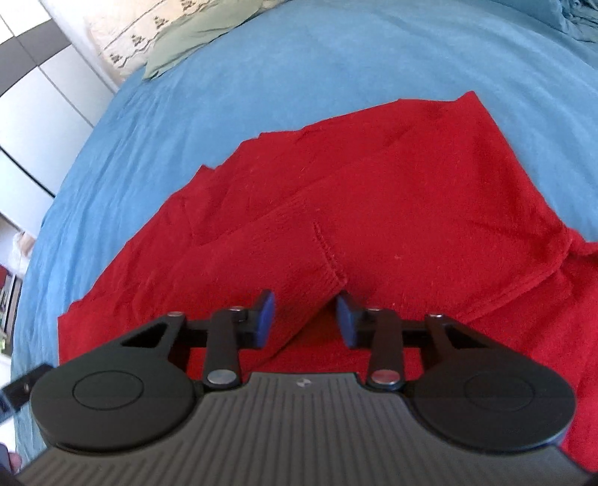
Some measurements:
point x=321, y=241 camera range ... 185 mm.
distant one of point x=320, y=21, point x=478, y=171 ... Point x=320, y=21.
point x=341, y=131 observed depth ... 238 mm.
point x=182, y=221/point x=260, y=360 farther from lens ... Point x=182, y=221.
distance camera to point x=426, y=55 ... 259 mm.
